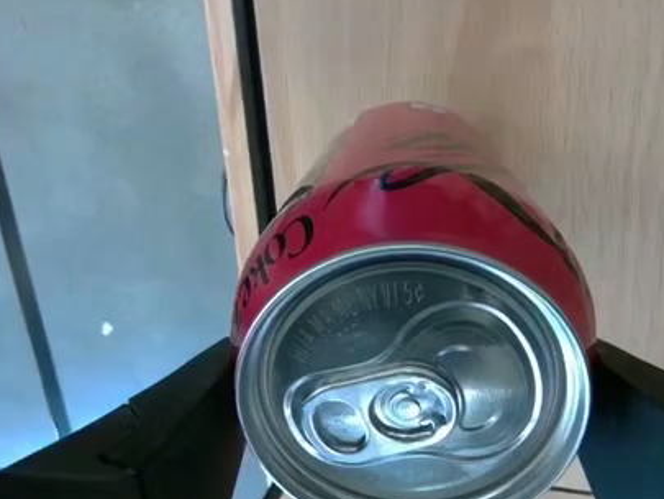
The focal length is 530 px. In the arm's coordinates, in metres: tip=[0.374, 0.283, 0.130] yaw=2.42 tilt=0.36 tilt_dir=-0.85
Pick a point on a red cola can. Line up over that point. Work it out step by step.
Red cola can: at (413, 378)
Where the gripper would land: (406, 362)
Offset right in the picture: about 0.008 m
Offset up in the picture: about 0.012 m, after correcting for the viewing angle (in raw pixels, the point is below the landing spot)
Picture right, in the arm's axes = (cos(yaw), sin(yaw)) = (cos(2.42), sin(2.42)) = (-0.751, 0.661)
Picture up, in the arm's axes = (-sin(yaw), cos(yaw)) = (-0.661, -0.751)
Move = offset right * picture right + offset up * picture up = 0.008 * (-0.751, 0.661) + 0.012 * (-0.661, -0.751) = (-0.014, -0.004) m
New position = tip + move = (0.374, 0.283) + (-0.014, -0.004) = (0.360, 0.279) m
Distance to move = sqrt((-0.014)^2 + (-0.004)^2) = 0.015 m
Lined up to begin with (within 0.02 m)? 0.015 < 0.02, so yes
